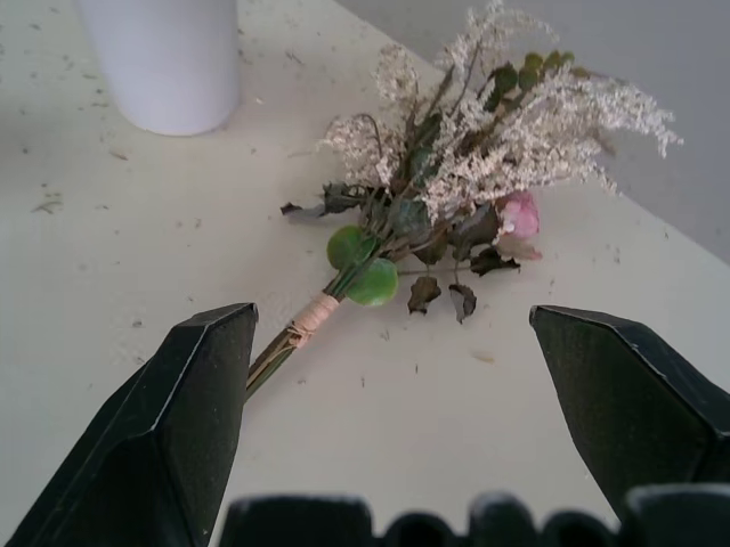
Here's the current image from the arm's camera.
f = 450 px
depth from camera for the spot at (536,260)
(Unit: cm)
Close to 28.9 cm.
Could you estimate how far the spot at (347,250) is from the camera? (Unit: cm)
Depth: 22.2 cm.
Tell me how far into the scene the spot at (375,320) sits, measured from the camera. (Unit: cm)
That's 24.6 cm.
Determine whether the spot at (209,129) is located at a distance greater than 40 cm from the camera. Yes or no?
No
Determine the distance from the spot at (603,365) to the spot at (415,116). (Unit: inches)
~8.1 in
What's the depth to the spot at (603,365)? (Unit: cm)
Depth: 7.7 cm.
